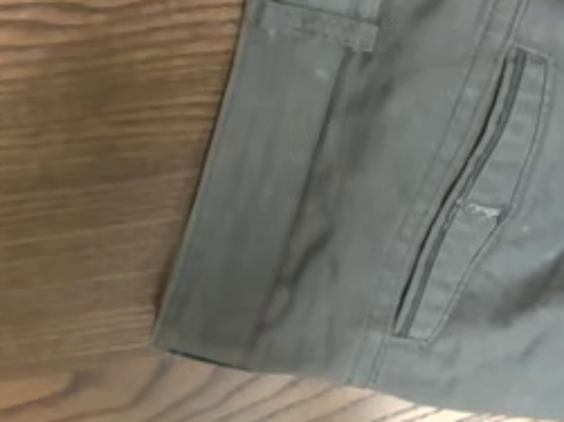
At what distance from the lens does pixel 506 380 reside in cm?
33.2

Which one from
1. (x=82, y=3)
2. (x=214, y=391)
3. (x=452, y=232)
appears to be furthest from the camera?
(x=214, y=391)

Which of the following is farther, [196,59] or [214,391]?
[214,391]

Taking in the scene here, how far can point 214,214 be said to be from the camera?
310mm

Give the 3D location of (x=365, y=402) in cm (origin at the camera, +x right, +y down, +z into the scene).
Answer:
(3.9, 8.9, 33.8)

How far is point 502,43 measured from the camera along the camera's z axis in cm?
28.3

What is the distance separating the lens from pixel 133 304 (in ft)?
1.064

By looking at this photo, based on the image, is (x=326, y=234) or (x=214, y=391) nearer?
(x=326, y=234)

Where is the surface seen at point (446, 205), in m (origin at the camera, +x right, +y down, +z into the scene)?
(0.070, -0.002, 0.305)

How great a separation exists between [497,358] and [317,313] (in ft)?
0.283

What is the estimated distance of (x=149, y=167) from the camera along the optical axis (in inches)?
11.98

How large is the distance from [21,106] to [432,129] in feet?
0.536

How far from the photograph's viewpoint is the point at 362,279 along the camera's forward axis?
0.318 m

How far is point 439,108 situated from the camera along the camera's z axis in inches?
11.50

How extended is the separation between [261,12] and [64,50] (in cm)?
7.7

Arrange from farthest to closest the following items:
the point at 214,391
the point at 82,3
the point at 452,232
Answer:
the point at 214,391, the point at 452,232, the point at 82,3

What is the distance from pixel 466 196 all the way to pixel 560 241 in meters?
0.048

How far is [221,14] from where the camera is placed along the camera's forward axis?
0.284 meters

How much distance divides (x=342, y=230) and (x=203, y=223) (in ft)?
0.192

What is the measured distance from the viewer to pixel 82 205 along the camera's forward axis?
0.311 meters

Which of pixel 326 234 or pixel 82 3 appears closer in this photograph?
pixel 82 3

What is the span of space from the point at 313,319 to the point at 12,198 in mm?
135

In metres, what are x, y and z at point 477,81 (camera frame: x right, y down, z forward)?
(0.079, -0.052, 0.288)
